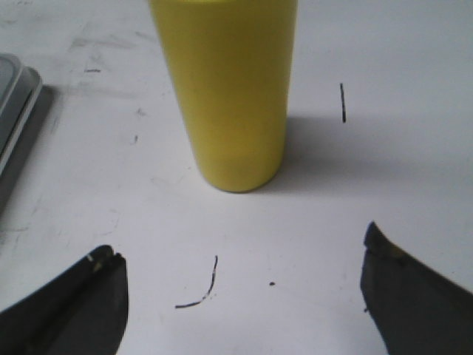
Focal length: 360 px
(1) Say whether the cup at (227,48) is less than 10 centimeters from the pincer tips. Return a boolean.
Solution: True
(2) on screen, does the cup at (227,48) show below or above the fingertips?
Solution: Above
